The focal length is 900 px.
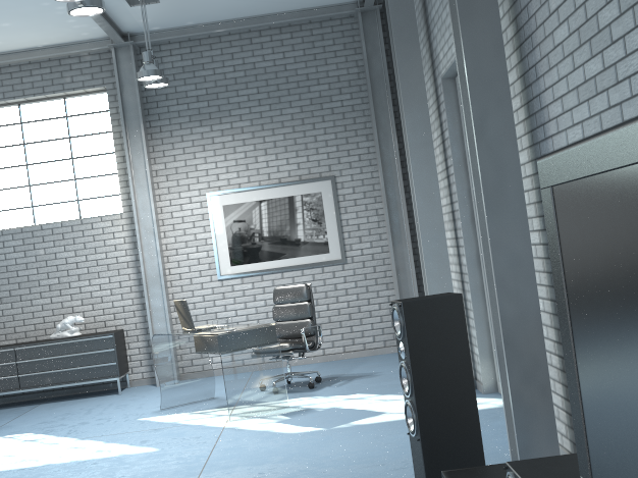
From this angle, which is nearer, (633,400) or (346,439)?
(633,400)

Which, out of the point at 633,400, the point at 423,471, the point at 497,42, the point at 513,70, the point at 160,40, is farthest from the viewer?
the point at 160,40

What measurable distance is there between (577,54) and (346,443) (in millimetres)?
3161

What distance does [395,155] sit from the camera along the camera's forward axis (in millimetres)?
10194

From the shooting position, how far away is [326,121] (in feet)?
34.2

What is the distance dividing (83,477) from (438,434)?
129 inches

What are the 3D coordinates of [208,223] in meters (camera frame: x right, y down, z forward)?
(-1.28, -0.18, 10.40)

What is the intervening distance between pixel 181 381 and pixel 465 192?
3263mm

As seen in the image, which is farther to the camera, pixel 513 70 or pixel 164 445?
pixel 164 445

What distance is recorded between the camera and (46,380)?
9853 mm

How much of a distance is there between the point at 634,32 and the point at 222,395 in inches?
252

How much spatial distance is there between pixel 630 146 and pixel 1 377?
9475 millimetres

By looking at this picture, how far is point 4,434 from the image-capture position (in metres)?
8.10

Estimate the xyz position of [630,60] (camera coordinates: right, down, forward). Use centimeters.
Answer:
(107, -61, 316)

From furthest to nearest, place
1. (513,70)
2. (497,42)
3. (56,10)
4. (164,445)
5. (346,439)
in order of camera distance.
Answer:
(56,10)
(164,445)
(346,439)
(513,70)
(497,42)

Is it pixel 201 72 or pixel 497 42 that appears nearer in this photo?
pixel 497 42

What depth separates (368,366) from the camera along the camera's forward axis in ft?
31.3

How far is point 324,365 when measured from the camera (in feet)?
33.1

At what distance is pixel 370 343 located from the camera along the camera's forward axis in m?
10.4

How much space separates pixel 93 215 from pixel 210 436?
15.1ft

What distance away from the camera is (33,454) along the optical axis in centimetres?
697

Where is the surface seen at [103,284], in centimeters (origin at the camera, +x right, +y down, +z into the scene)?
(-250, 53, 1039)

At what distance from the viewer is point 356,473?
16.8ft
